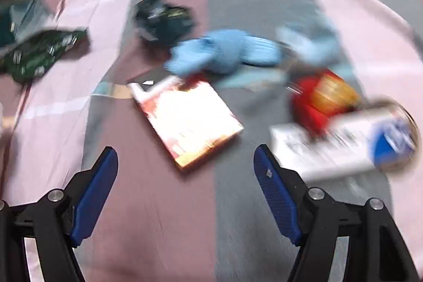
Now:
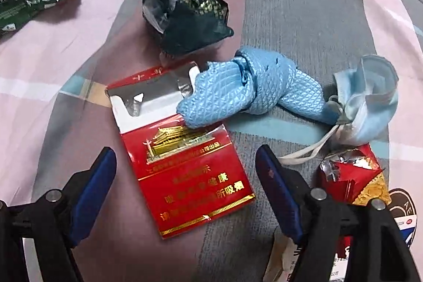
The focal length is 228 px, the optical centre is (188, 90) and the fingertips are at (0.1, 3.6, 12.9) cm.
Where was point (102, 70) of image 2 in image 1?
[119, 75]
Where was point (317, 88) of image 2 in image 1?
[271, 45]
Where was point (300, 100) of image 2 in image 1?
[260, 55]
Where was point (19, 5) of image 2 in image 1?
[44, 52]
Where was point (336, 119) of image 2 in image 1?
[291, 59]
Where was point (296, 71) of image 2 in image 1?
[250, 37]
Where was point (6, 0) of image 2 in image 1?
[33, 51]
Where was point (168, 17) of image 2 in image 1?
[155, 28]
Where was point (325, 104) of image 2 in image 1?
[281, 52]
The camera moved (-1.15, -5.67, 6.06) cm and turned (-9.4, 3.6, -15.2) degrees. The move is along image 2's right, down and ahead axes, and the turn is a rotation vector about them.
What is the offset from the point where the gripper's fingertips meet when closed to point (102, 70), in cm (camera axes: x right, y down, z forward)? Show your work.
Match in image 1: (119, 75)
Lens distortion: small
Corrected for the turn = (119, 75) rotated by (9.4, -3.6, 15.2) degrees = (113, 16)
Shift in y = 16 − 70 = -54 px
Pixels from centre = 16 − 90 = -74 px
Depth = (focal length × move down − pixels from centre × move ahead) / shift = (228 × (-5.67) − (-74) × 6.06) / (-54) = (-1292.76 − (-448.44)) / (-54) = -844.32 / (-54) = 15.6 cm
Right of the camera ≈ -6.2 cm
Down from the camera ≈ -1.4 cm
Offset = (right, down, depth) − fingertips = (-6.2, -1.4, 15.6) − (0.1, 3.6, 12.9) = (-6.3, -5.0, 2.7) cm
Would the fingertips close on that exact spot? no
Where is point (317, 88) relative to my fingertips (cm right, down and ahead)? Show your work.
Match in image 1: (271, 45)
Lens distortion: large, but it has little effect on this depth
Corrected for the turn = (271, 45) rotated by (9.4, -3.6, 15.2) degrees = (272, 29)
Shift in y = 29 − 88 = -59 px
Pixels from centre = 29 − 90 = -61 px
Depth = (focal length × move down − pixels from centre × move ahead) / shift = (228 × (-5.67) − (-61) × 6.06) / (-59) = (-1292.76 − (-369.66)) / (-59) = -923.1 / (-59) = 15.6 cm
Right of the camera ≈ 10.0 cm
Down from the camera ≈ -0.1 cm
Offset = (right, down, depth) − fingertips = (10.0, -0.1, 15.6) − (0.1, 3.6, 12.9) = (9.9, -3.7, 2.7) cm
Would the fingertips close on that exact spot? no
